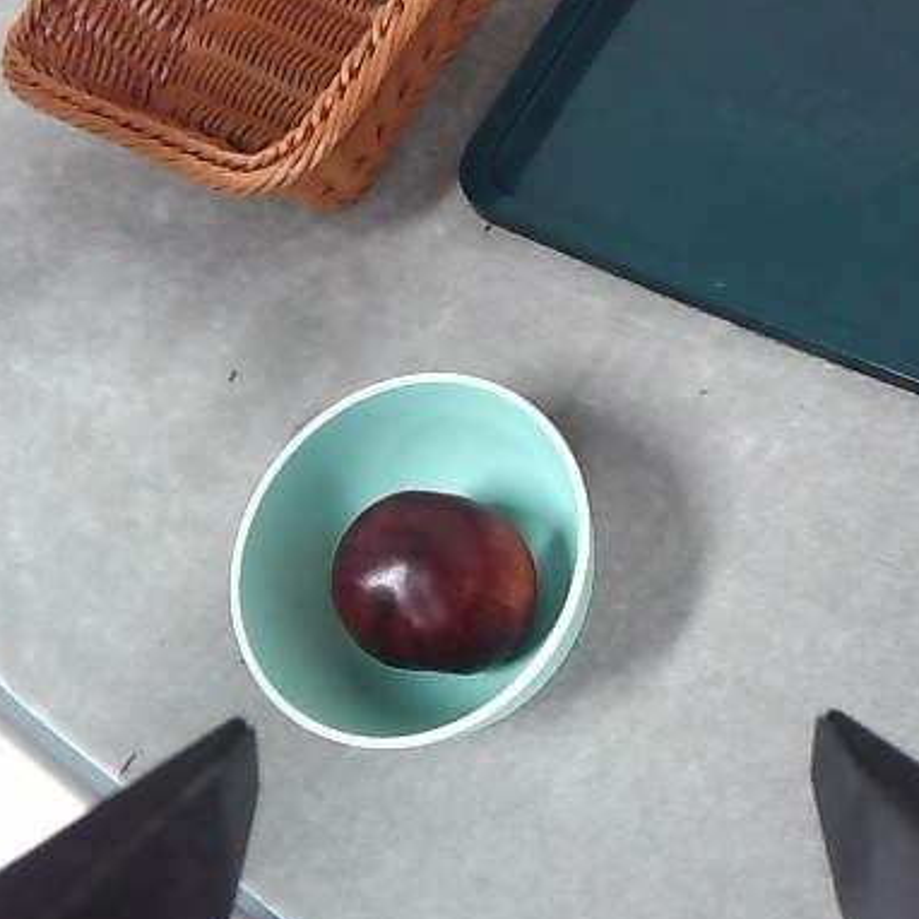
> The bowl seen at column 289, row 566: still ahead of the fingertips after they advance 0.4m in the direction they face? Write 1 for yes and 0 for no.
0
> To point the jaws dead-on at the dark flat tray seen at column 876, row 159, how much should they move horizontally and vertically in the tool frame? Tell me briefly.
Shift 0.122m to the right and 0.042m up.
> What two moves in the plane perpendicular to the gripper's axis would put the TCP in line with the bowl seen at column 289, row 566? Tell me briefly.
It's 0.081m to the left and 0.081m down.
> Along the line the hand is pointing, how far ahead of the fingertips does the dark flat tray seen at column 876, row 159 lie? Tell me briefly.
Something like 0.299m.
